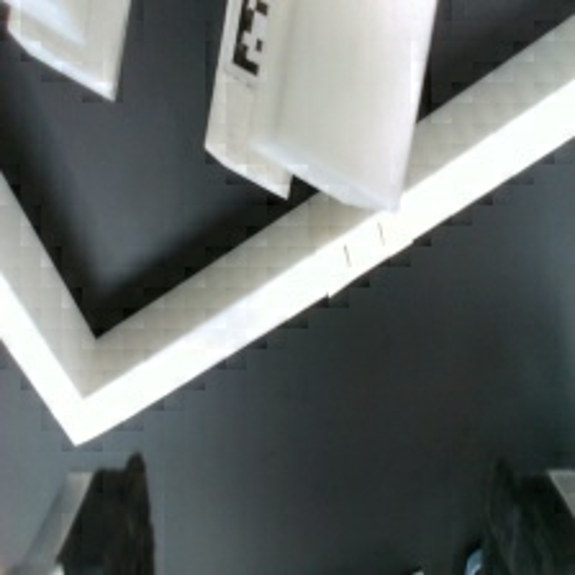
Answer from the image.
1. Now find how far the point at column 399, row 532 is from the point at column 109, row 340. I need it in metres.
~0.285 m
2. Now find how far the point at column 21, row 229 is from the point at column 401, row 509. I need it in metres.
~0.328 m
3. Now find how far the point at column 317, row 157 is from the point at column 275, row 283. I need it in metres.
~0.148 m
